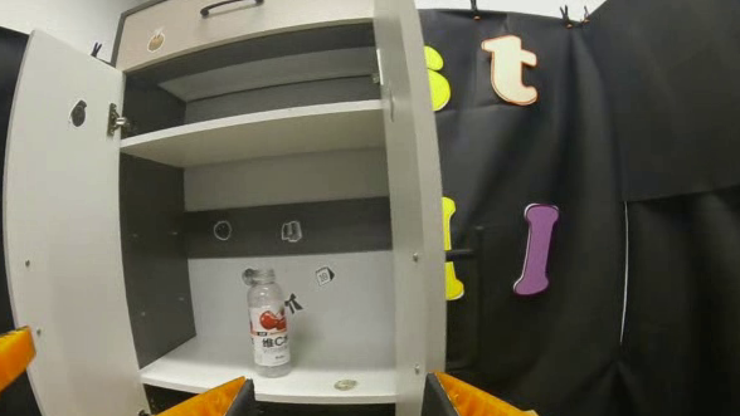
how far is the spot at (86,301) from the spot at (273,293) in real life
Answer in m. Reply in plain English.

In the real scene, the spot at (273,293) and the spot at (86,301) are separated by 0.338 metres, point to point.

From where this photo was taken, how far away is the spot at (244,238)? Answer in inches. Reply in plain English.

From the viewpoint of this photo, the spot at (244,238) is 34.1 inches away.

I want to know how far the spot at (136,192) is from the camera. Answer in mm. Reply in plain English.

From the lens, the spot at (136,192) is about 662 millimetres away.

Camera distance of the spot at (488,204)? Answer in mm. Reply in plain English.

Relative to the camera, the spot at (488,204) sits at a depth of 1095 millimetres.

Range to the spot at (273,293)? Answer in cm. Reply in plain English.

From where the picture was taken, the spot at (273,293) is about 64.9 centimetres away.

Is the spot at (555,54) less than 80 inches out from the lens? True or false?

True.

